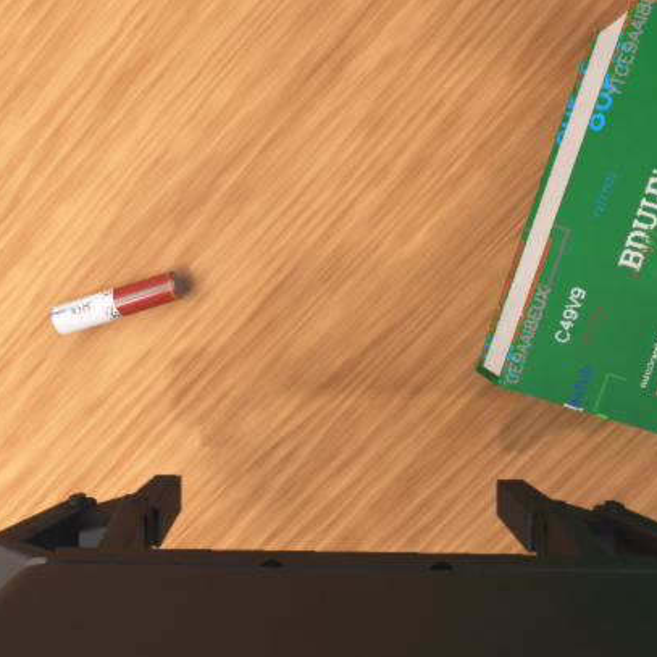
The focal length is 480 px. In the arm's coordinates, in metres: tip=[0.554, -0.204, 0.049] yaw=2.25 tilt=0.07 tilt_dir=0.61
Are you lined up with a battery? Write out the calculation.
Battery: at (118, 302)
Spot straight below the gripper: (334, 461)
Gap right in the image ~ -0.075 m
Gap up in the image ~ 0.060 m
Image right, in the arm's axes = (cos(yaw), sin(yaw)) = (cos(2.25), sin(2.25)) = (-0.628, 0.778)
Image up, in the arm's axes = (-sin(yaw), cos(yaw)) = (-0.778, -0.628)
Move = gap right * image right + gap up * image up = -0.075 * (-0.628, 0.778) + 0.060 * (-0.778, -0.628) = (0.000, -0.096) m
New position = tip + move = (0.554, -0.204) + (0.000, -0.096) = (0.554, -0.300) m
Distance to move = sqrt(0.000**2 + (-0.096)**2) = 0.096 m
Lined up (within 0.02 m)? 0.096 >= 0.02, so no
